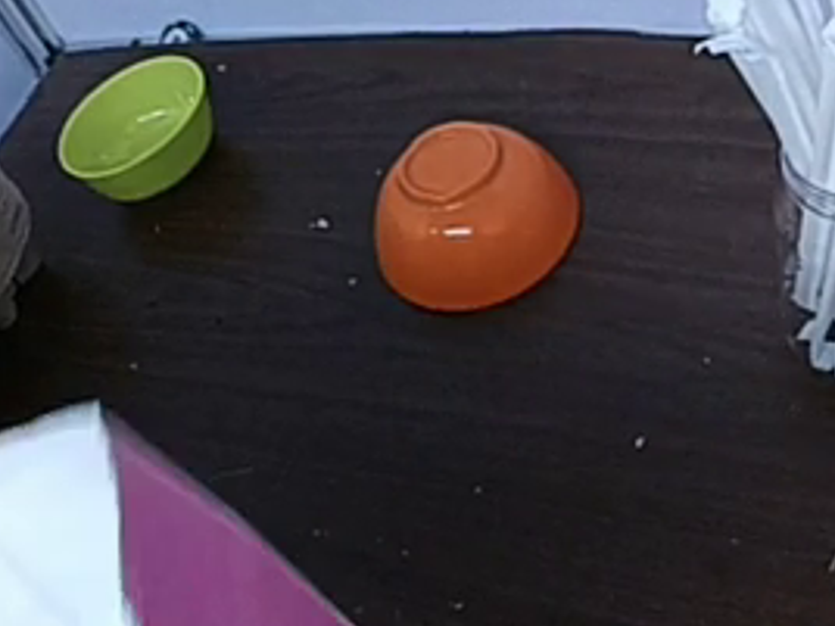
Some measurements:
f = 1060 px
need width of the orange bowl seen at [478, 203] roughly 10.7 centimeters
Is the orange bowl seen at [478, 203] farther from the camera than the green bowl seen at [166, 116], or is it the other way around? the green bowl
